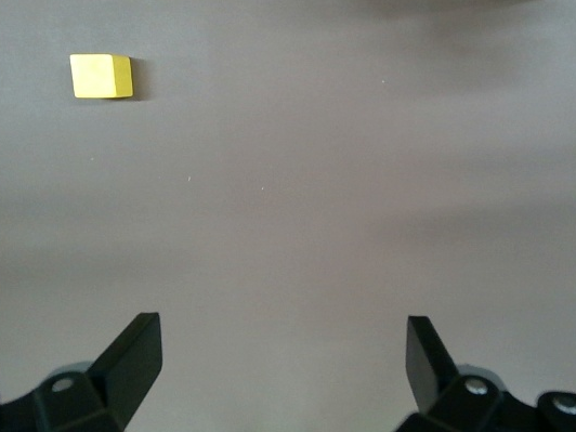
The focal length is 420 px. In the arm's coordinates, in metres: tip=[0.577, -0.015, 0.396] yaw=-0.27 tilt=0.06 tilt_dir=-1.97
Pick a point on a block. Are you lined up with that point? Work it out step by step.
Block: pixel (102, 75)
Spot straight below the gripper: (306, 166)
Gap right in the picture ≈ -0.232 m
Gap up in the picture ≈ 0.119 m
Picture right, in the arm's axes = (cos(yaw), sin(yaw)) = (cos(-0.27), sin(-0.27)) = (0.964, -0.267)
Picture up, in the arm's axes = (-sin(yaw), cos(yaw)) = (0.267, 0.964)
Move = gap right * picture right + gap up * picture up = -0.232 * (0.964, -0.267) + 0.119 * (0.267, 0.964) = (-0.192, 0.177) m
Target = tip + move = (0.577, -0.015) + (-0.192, 0.177) = (0.385, 0.162) m
Length of the move = sqrt((-0.192)^2 + 0.177^2) = 0.261 m
Lined up (within 0.02 m)? 0.261 >= 0.02, so no
